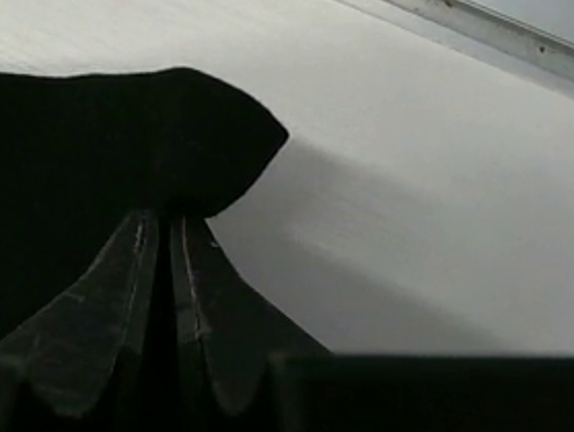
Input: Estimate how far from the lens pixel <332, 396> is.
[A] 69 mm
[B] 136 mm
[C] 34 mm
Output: [C] 34 mm
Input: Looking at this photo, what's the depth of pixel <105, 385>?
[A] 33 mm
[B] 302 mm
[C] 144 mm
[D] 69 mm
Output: [D] 69 mm
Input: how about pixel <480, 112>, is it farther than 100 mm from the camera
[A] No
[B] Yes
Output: [B] Yes
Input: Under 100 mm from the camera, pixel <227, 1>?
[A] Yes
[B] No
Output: [B] No
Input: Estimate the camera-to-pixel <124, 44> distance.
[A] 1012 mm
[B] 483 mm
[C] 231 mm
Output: [C] 231 mm
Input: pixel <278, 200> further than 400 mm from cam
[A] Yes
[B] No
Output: [B] No
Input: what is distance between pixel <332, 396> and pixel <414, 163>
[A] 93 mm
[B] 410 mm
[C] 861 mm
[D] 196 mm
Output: [D] 196 mm
